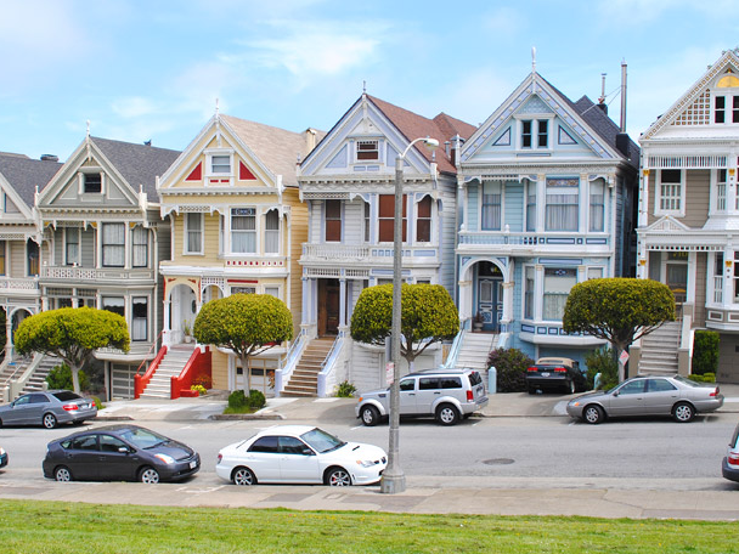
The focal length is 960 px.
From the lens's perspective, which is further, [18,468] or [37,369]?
[37,369]

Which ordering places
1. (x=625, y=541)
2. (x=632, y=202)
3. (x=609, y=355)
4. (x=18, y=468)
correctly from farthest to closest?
(x=632, y=202) > (x=609, y=355) > (x=18, y=468) > (x=625, y=541)

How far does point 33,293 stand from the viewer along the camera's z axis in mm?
44453

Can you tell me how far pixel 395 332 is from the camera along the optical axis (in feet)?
68.8

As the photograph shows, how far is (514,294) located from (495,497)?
18475mm

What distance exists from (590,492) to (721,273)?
59.0 ft

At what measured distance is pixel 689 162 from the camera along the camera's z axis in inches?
1335

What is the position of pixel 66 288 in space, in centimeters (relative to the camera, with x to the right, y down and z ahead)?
(-1391, 53, 4369)

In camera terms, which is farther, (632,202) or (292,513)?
(632,202)

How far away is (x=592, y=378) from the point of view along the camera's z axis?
3267cm

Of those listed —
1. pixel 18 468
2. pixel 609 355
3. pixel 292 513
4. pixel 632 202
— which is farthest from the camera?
pixel 632 202

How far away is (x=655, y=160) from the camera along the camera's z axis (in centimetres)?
3422

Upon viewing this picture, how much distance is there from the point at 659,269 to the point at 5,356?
29.2 m

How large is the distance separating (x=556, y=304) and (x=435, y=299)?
5.05 m

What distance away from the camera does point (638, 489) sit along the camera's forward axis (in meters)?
19.0

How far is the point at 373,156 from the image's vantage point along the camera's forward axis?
38.1 m

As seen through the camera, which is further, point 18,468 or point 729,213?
point 729,213

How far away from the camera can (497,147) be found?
36134 mm

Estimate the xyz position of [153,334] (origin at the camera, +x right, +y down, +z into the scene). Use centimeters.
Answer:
(-961, 257, 4256)

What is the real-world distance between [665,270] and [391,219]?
10.5 meters

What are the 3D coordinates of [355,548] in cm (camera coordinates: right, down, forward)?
(-19, 367, 1298)

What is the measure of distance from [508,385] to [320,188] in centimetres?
1112

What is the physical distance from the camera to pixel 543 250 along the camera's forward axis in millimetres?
35356
